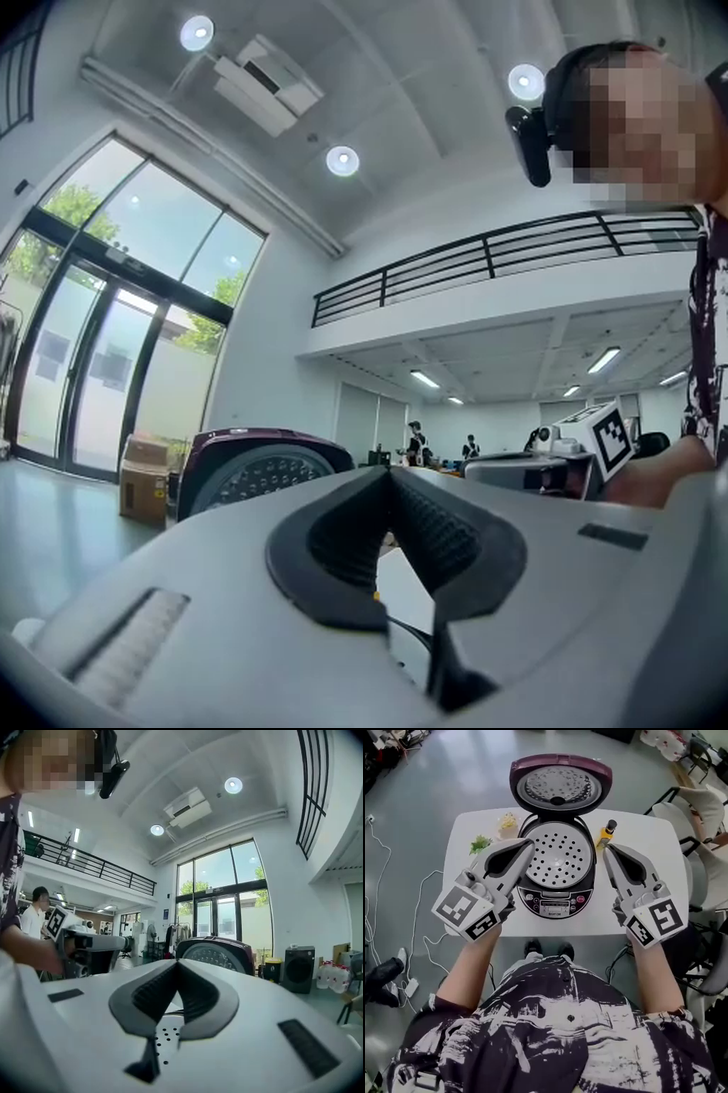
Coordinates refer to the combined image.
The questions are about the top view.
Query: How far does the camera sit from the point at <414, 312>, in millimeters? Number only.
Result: 2554
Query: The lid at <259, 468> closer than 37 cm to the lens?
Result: yes
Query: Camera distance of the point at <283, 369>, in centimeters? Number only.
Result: 352.8
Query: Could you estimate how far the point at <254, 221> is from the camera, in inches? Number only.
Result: 132.7
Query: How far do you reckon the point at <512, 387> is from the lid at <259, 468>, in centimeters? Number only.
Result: 592.8
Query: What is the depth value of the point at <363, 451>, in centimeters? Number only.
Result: 491.3
